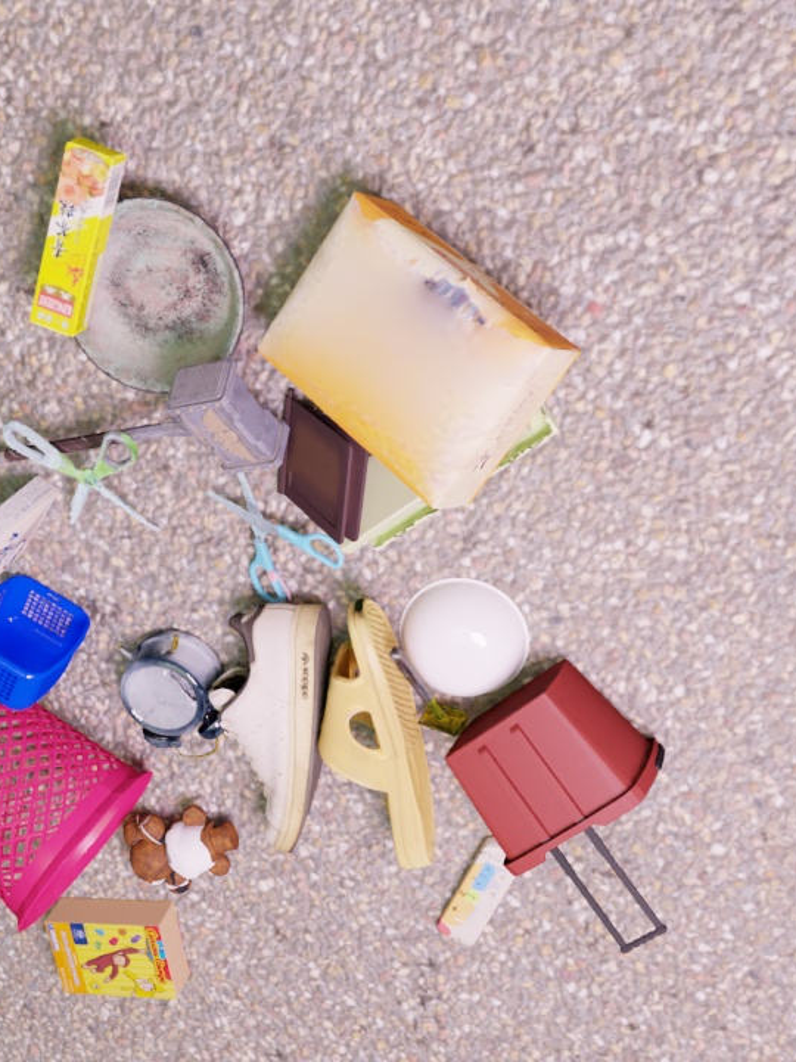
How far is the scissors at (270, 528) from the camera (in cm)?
113.8
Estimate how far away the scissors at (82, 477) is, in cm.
114.3
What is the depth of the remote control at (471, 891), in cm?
123.4
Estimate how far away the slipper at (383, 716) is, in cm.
115.5
